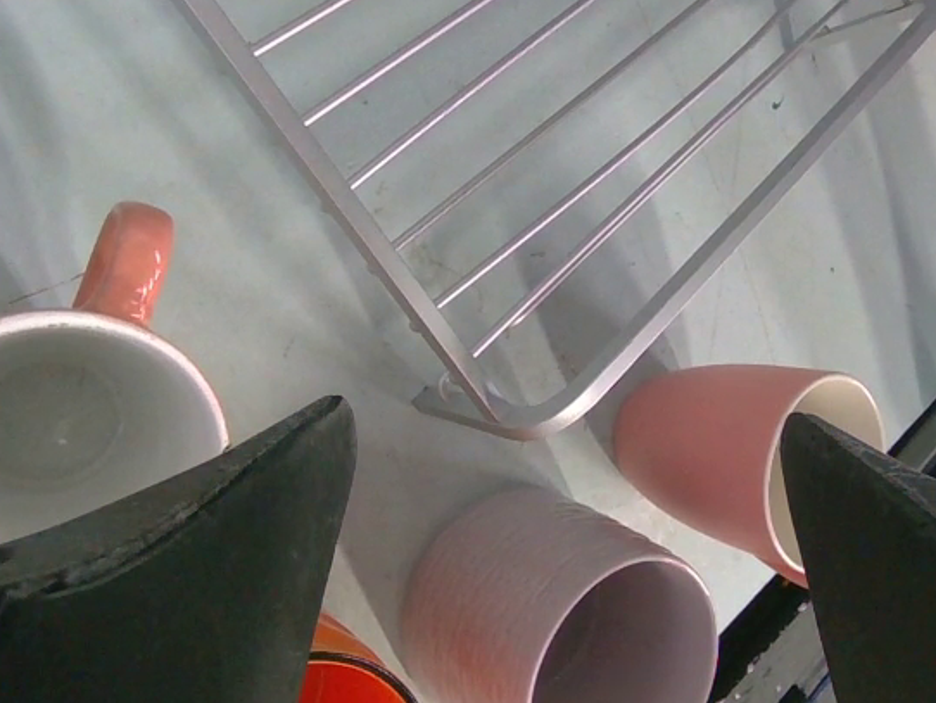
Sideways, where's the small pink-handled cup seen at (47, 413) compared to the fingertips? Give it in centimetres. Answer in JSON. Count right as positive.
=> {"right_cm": -15.6}
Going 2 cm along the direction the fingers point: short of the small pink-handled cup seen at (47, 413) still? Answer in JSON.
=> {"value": true}
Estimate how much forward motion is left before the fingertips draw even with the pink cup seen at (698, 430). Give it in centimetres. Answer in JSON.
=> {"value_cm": 8.7}
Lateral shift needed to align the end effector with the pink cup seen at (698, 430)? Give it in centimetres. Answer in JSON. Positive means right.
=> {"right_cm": 5.5}
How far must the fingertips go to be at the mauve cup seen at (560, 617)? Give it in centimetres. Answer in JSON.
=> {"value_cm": 11.7}
